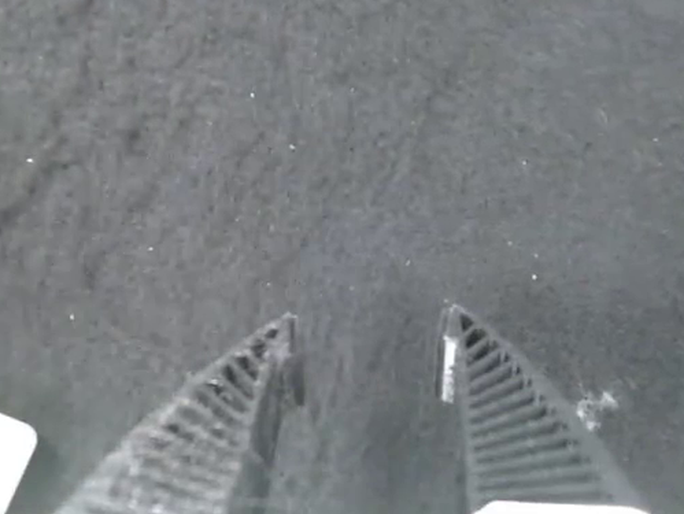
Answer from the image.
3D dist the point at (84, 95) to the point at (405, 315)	0.10 meters
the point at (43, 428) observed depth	0.15 meters
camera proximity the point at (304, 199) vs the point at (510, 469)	The point at (510, 469)
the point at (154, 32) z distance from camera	0.17 meters
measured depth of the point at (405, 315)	0.15 meters
